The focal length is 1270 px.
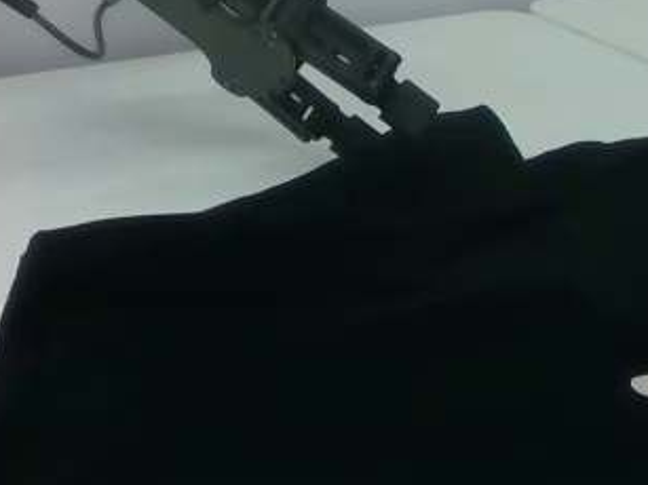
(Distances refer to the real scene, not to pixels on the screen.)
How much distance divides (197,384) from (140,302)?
0.06 metres

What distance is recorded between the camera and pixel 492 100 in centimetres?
66.7

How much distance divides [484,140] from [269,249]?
4.84 inches

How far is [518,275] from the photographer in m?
0.46

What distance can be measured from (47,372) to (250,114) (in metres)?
0.28

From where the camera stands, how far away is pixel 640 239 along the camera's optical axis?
48.1 cm

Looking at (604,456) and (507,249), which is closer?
(604,456)

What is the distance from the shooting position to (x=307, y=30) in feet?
1.71

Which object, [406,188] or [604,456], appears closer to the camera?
[604,456]

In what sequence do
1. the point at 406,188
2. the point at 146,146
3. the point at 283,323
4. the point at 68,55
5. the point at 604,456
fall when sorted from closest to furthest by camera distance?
the point at 604,456 → the point at 283,323 → the point at 406,188 → the point at 146,146 → the point at 68,55

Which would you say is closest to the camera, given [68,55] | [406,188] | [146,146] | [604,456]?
[604,456]

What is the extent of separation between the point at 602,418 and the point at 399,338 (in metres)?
0.08

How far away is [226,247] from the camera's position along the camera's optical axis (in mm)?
474

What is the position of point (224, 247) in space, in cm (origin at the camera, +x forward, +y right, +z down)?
(47.4, -3.6, 0.2)

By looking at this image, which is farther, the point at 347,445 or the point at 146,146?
the point at 146,146

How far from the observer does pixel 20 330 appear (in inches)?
17.39

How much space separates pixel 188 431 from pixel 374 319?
0.271ft

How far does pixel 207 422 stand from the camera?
1.258 feet

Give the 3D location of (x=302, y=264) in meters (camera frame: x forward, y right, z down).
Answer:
(0.467, -0.008, 0.008)

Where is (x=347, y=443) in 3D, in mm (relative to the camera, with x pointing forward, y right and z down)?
(370, 7, 57)

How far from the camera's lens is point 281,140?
0.62 metres

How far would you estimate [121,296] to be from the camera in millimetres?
456

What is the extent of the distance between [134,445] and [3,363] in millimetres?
71
